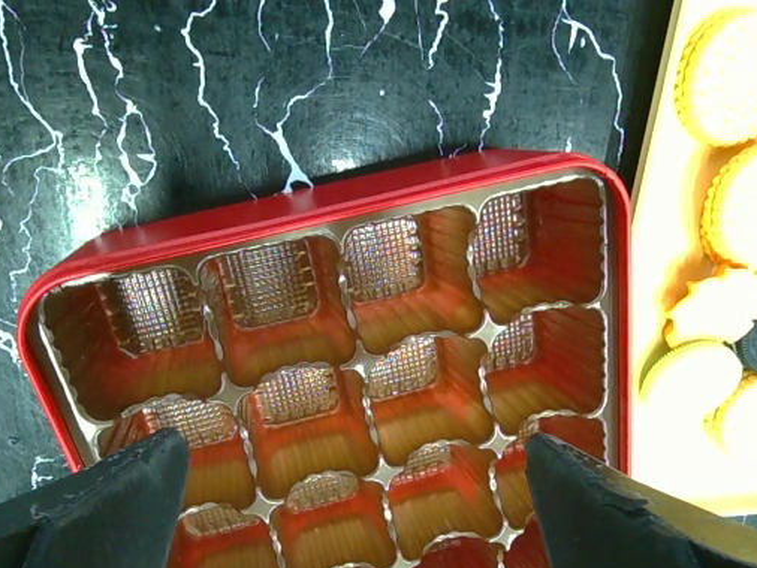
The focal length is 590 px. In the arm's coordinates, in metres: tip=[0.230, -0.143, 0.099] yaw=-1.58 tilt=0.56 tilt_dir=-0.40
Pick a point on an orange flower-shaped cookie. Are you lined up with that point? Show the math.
Orange flower-shaped cookie: at (721, 305)
Spot straight below the gripper: (330, 379)
Error right in the picture ≈ 0.172 m
Error up in the picture ≈ 0.010 m
Picture right, in the arm's axes = (cos(yaw), sin(yaw)) = (cos(-1.58), sin(-1.58)) = (-0.009, -1.000)
Picture up, in the arm's axes = (-sin(yaw), cos(yaw)) = (1.000, -0.009)
Move = error right × picture right + error up × picture up = 0.172 × (-0.009, -1.000) + 0.010 × (1.000, -0.009) = (0.008, -0.172) m
Target = tip + move = (0.230, -0.143) + (0.008, -0.172) = (0.238, -0.315) m
Distance to move = √(0.008² + (-0.172)²) = 0.172 m
Lined up (within 0.02 m)? 0.172 ≥ 0.02, so no
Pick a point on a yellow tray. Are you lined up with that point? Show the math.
Yellow tray: at (685, 467)
Spot straight below the gripper: (330, 379)
Error right in the picture ≈ 0.190 m
Error up in the picture ≈ -0.080 m
Picture right, in the arm's axes = (cos(yaw), sin(yaw)) = (cos(-1.58), sin(-1.58)) = (-0.009, -1.000)
Picture up, in the arm's axes = (-sin(yaw), cos(yaw)) = (1.000, -0.009)
Move = error right × picture right + error up × picture up = 0.190 × (-0.009, -1.000) + (-0.080) × (1.000, -0.009) = (-0.082, -0.189) m
Target = tip + move = (0.230, -0.143) + (-0.082, -0.189) = (0.148, -0.332) m
Distance to move = √((-0.082)² + (-0.189)²) = 0.206 m
Lined up (within 0.02 m)? 0.206 ≥ 0.02, so no
